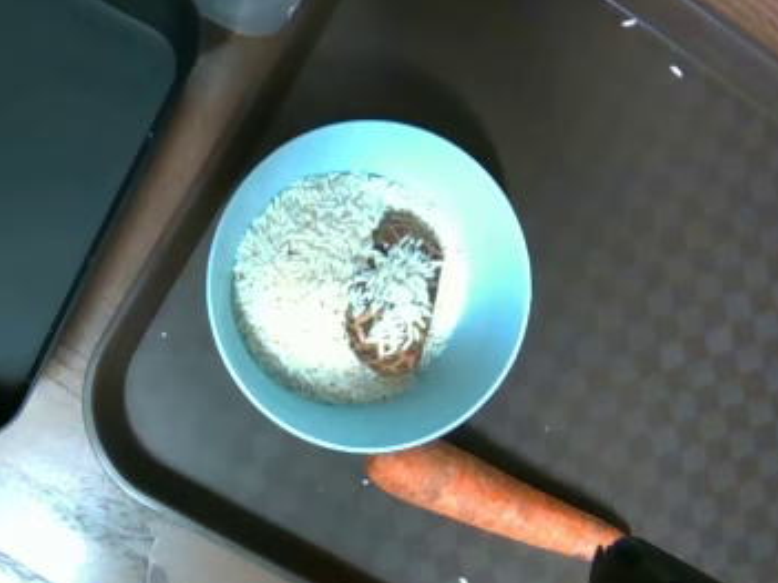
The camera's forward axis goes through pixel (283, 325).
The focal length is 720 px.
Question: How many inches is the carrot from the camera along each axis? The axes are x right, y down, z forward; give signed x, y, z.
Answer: 2.2, 2.3, 11.2

